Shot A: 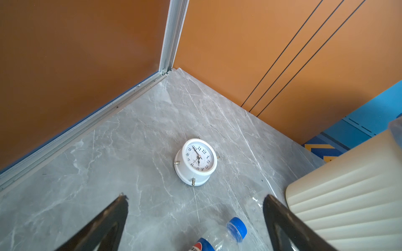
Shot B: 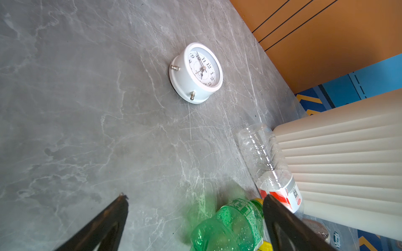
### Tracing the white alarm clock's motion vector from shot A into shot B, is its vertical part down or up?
up

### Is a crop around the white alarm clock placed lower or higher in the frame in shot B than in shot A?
higher

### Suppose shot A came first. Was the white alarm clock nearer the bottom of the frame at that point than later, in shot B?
yes

